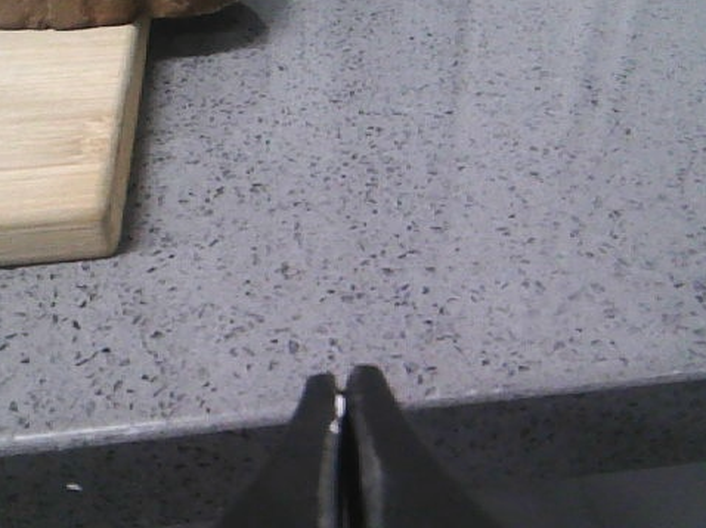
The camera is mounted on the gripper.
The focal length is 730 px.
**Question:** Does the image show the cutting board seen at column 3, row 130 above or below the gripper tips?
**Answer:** above

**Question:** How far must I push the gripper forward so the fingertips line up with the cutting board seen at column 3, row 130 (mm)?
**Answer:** 100

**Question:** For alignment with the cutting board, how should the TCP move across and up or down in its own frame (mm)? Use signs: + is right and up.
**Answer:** [-96, 25]

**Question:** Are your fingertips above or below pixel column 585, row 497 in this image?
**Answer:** above

